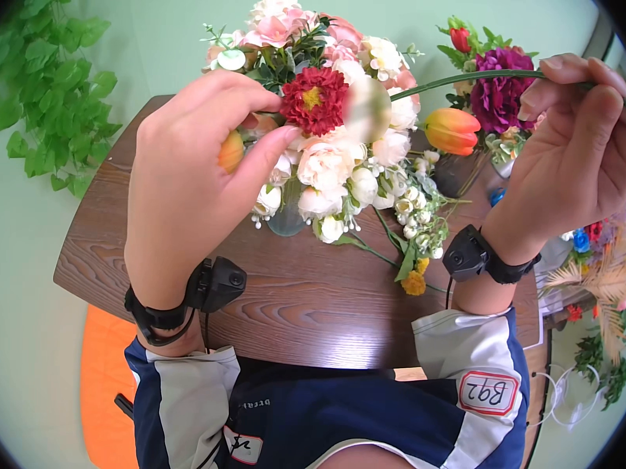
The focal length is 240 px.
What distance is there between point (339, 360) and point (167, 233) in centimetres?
31.9

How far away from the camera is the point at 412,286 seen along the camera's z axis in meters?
0.35

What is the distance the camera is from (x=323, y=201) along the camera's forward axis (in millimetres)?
157

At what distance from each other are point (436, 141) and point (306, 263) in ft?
0.89

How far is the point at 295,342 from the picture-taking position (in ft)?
1.08

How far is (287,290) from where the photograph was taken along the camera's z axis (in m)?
0.36

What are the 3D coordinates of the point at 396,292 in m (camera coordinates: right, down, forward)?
(0.143, 0.099, 0.383)

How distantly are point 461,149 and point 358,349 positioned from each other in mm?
306

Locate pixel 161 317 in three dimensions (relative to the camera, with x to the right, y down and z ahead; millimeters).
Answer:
(-108, 60, 141)

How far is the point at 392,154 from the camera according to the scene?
6.70 inches

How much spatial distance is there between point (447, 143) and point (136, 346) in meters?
0.38

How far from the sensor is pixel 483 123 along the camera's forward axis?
242mm

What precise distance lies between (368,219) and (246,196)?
341 mm

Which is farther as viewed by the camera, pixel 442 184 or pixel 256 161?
pixel 442 184

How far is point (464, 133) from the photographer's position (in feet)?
0.48

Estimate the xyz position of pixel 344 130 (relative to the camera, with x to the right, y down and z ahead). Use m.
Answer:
(0.023, -0.073, 0.157)

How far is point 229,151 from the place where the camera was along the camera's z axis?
127 mm

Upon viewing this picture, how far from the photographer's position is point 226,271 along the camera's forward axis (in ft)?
0.58

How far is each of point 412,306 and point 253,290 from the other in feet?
0.87
